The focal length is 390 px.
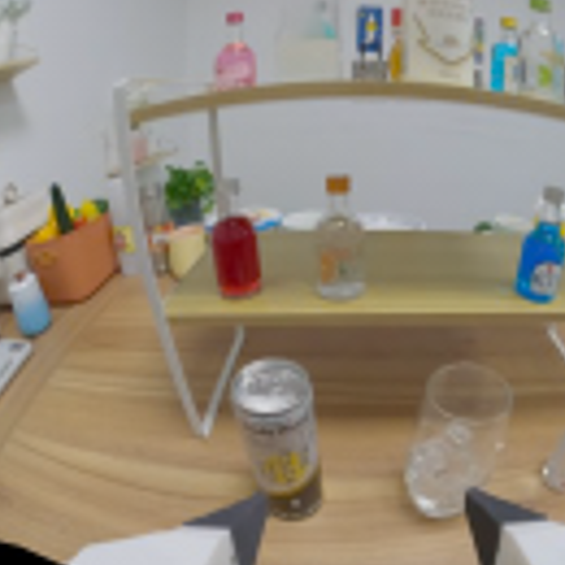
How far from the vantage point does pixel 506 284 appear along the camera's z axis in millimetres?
304

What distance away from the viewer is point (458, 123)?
1.760 meters

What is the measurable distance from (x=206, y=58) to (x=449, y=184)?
1.550 metres

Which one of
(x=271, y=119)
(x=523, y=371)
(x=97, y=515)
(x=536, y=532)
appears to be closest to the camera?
(x=536, y=532)

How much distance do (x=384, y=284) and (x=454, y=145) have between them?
6.112 ft

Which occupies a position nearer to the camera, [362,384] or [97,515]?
[97,515]

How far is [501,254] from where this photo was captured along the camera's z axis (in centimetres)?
36.6

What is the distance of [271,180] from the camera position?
2.092 m

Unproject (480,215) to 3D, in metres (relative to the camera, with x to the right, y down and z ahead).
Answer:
(1.119, -0.414, 1.961)

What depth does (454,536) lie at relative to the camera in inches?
9.49

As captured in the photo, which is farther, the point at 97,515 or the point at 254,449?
the point at 97,515

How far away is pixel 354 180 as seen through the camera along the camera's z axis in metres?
2.016

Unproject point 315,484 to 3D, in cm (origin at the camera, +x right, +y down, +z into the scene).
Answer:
(2.1, 16.0, 27.2)

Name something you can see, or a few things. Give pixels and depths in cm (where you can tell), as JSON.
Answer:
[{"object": "two-level shelf", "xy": [415, 284], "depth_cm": 31.8}, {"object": "blue bottle", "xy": [541, 249], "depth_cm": 25.3}, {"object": "tabletop", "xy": [89, 458], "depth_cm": 36.3}, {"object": "orange cap", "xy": [336, 184], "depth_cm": 27.4}, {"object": "soda can", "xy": [275, 436], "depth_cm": 23.1}, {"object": "clear glass", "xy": [458, 441]}]

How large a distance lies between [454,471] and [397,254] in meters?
0.229

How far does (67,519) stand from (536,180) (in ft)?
7.922

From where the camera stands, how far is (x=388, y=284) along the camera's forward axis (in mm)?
323

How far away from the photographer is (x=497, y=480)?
28.1cm
